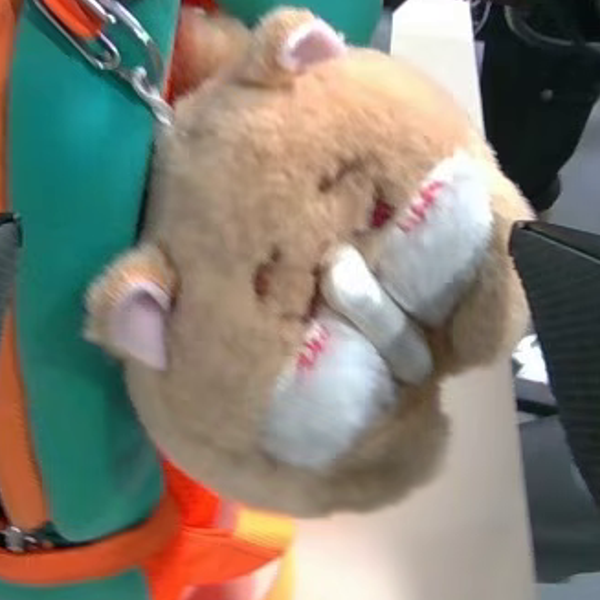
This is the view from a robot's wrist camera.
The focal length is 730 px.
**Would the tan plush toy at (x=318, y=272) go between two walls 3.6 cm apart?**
Nope

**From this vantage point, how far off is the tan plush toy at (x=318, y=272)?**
11.3 cm

